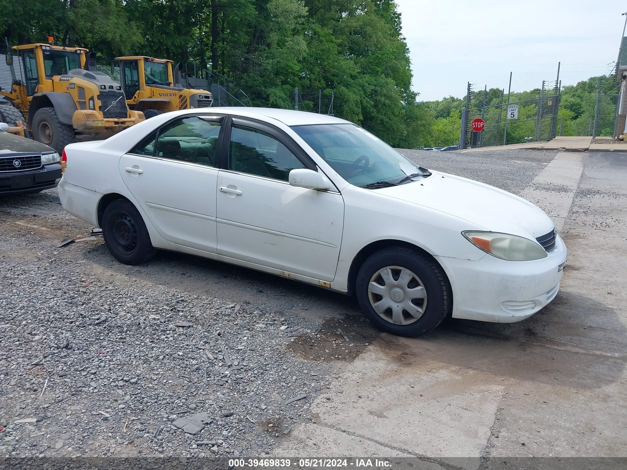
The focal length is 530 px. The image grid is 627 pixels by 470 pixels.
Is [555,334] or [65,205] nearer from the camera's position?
[555,334]

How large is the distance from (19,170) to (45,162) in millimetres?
503

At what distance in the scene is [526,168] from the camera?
15844mm

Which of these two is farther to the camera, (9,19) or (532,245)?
(9,19)

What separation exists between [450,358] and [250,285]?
2.06 metres

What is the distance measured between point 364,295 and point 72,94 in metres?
12.1

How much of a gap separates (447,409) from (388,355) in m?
0.73

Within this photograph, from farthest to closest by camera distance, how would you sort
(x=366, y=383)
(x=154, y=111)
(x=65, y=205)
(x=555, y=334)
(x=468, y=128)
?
(x=468, y=128)
(x=154, y=111)
(x=65, y=205)
(x=555, y=334)
(x=366, y=383)

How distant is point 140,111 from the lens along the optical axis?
54.2ft

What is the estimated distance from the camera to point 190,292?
191 inches

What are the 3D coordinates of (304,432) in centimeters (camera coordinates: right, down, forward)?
(-5, 111, 294)

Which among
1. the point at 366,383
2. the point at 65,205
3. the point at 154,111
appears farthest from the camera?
the point at 154,111

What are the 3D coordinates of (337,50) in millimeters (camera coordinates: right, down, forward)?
(1794, -13782, 39438)

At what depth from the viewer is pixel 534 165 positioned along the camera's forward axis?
1673 centimetres

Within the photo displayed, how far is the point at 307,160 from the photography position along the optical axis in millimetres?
4426

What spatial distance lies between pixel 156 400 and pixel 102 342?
35.5 inches

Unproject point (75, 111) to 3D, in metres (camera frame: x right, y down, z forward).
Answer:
(-5.92, -3.09, 13.12)

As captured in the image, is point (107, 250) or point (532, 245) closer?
point (532, 245)

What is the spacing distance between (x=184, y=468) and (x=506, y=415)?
1879mm

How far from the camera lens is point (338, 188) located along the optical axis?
424cm

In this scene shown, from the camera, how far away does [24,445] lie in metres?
2.74

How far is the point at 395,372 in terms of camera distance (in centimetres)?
364

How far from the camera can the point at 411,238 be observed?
3906 mm
